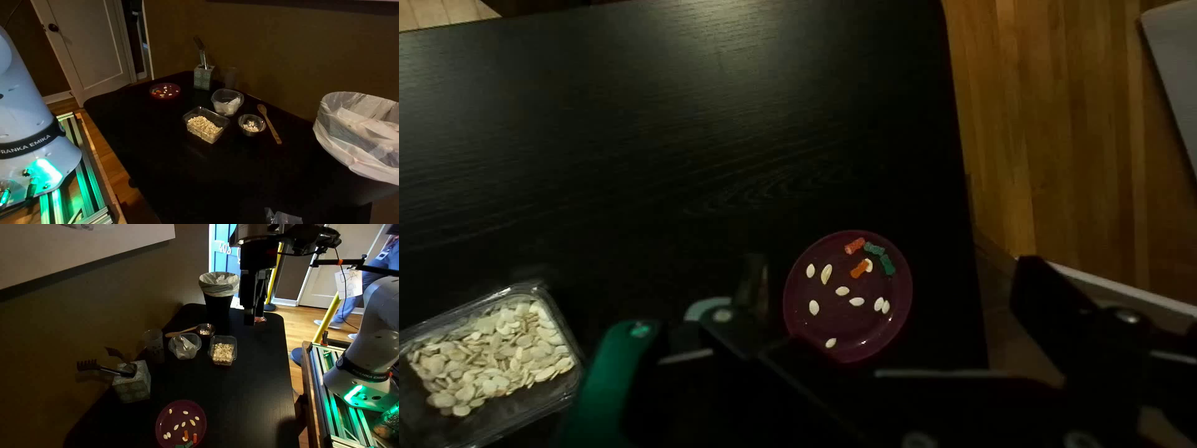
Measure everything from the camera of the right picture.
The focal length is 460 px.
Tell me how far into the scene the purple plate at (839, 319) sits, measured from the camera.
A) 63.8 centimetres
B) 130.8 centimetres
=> A)
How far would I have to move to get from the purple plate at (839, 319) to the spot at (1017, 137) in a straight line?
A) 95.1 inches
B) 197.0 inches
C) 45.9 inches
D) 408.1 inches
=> C)
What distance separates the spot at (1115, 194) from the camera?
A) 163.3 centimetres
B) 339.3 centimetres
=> A)
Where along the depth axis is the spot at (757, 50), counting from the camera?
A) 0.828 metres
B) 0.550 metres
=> B)
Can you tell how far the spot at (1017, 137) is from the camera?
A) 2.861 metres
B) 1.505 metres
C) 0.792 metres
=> B)
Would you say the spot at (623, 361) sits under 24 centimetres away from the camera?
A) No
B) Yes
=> B)
